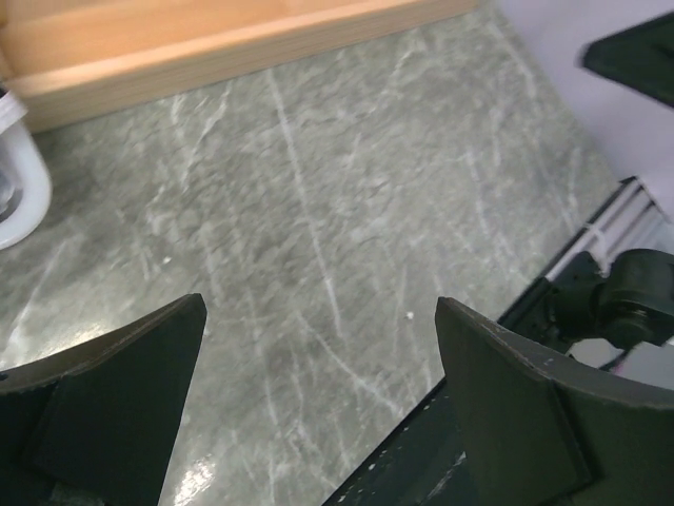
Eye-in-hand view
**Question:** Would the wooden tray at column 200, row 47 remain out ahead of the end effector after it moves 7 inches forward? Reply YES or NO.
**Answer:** YES.

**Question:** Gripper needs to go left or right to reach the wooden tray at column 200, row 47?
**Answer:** left

